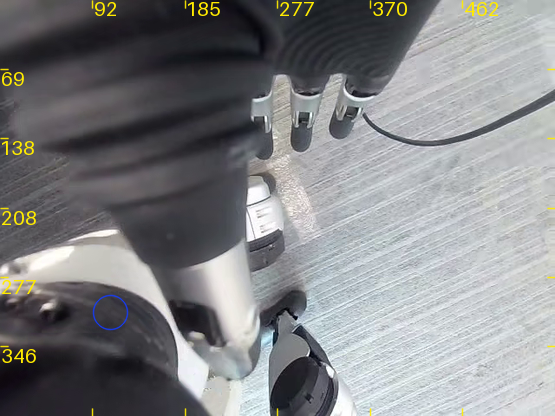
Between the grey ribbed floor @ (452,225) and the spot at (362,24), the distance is 0.71 m.
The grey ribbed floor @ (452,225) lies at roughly 0.64 m from the camera.
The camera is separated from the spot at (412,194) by 0.63 m.
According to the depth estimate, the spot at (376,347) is 0.67 m from the camera.
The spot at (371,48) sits 0.08 m from the camera.
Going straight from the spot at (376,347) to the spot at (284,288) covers 0.29 m.
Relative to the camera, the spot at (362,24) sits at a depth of 0.07 m.
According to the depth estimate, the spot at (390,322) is 0.67 m from the camera.
